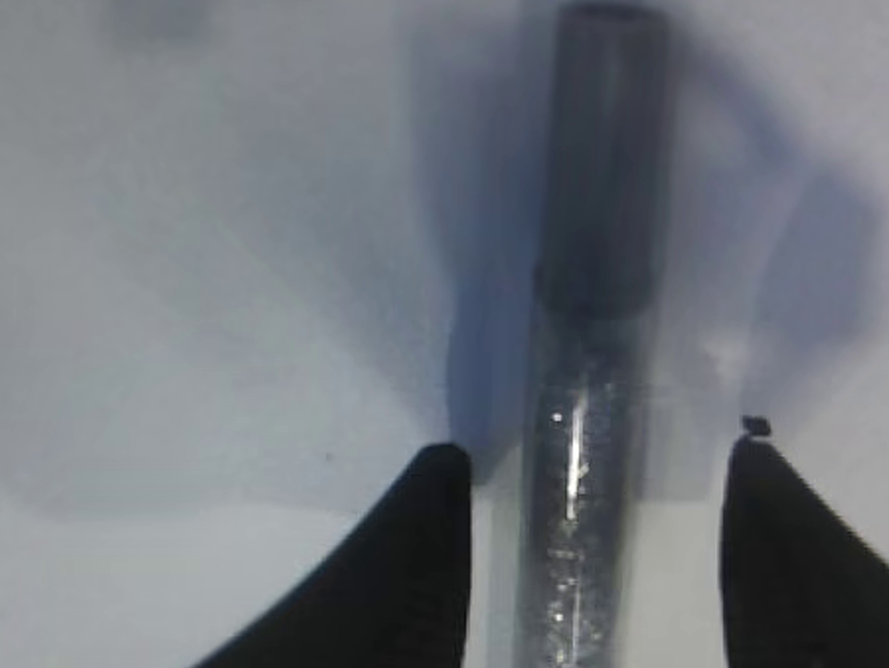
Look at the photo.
TCP correction for the gold glitter glue pen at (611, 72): Right by 0.0 inches / up by 2.2 inches
the gold glitter glue pen z-depth: 3.9 inches
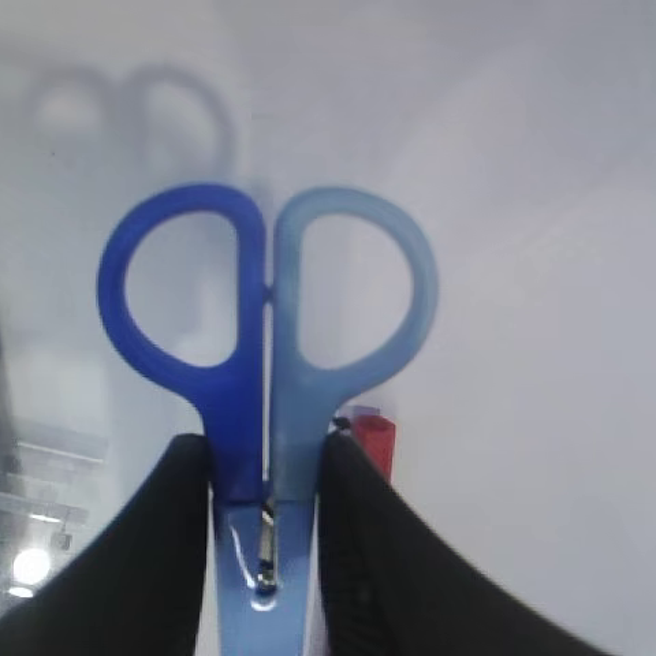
the scissors z-depth: 4.6 inches
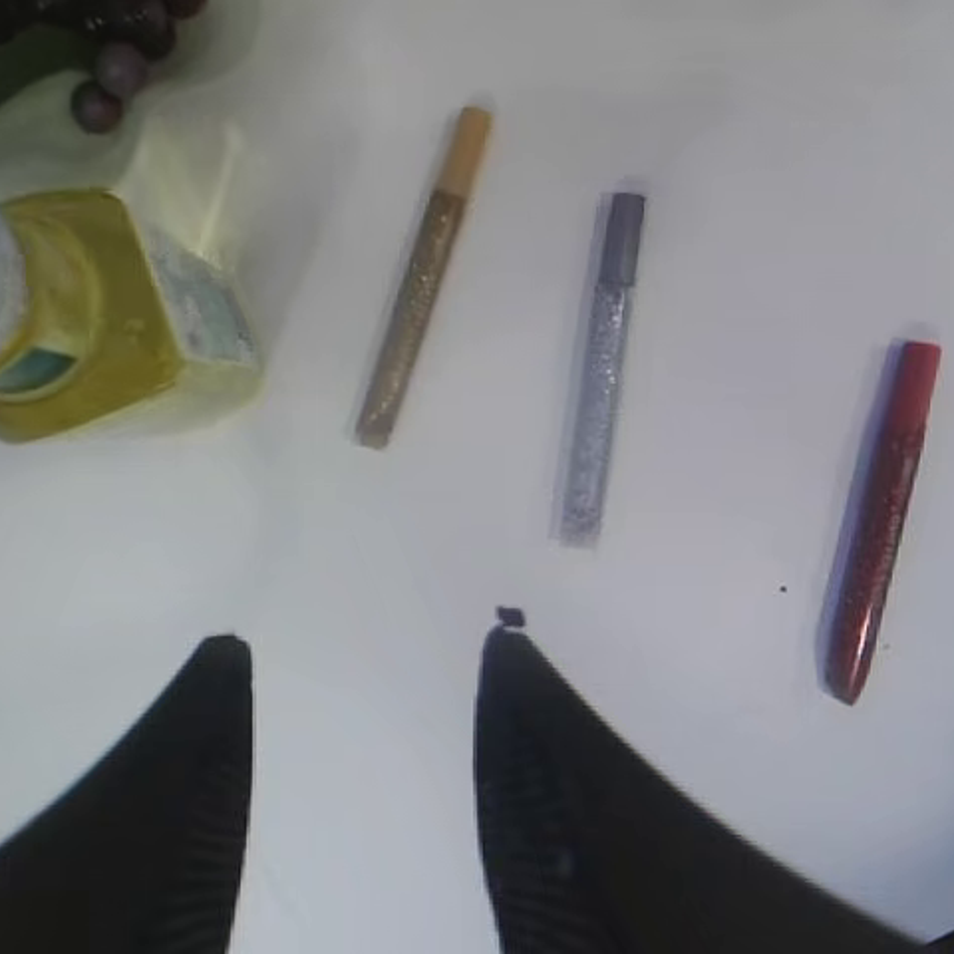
the bottle z-depth: 8.4 inches
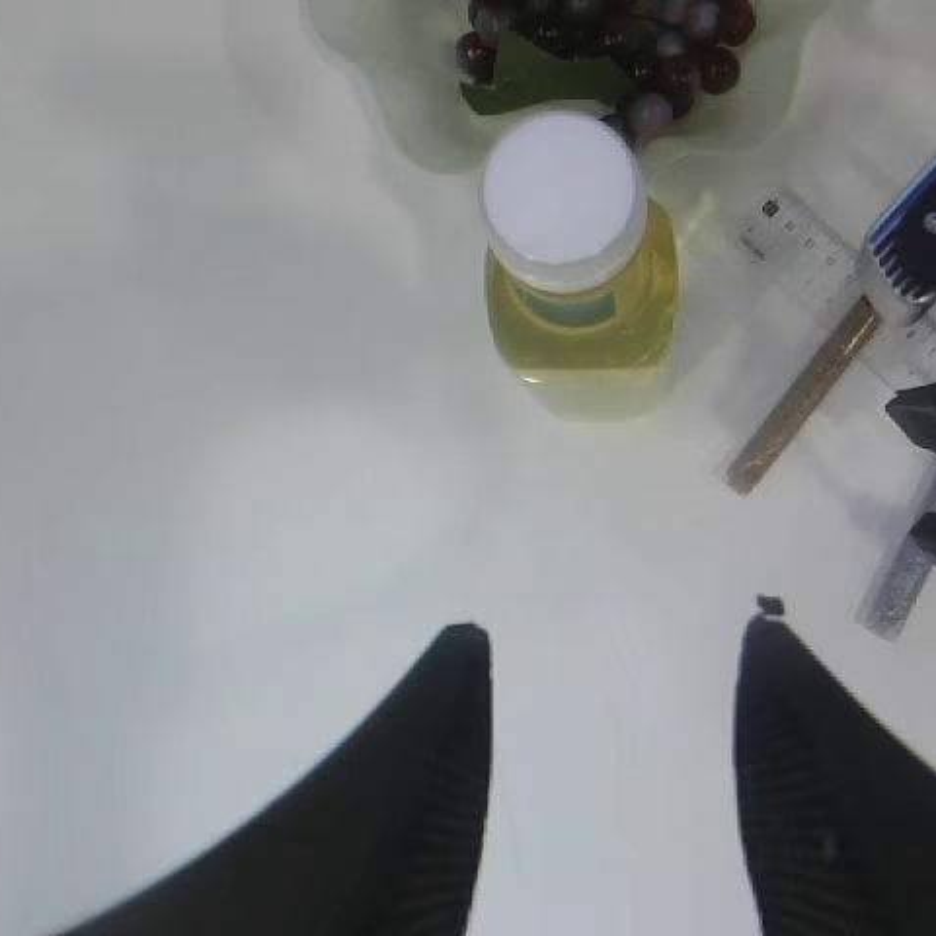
the bottle z-depth: 9.4 inches
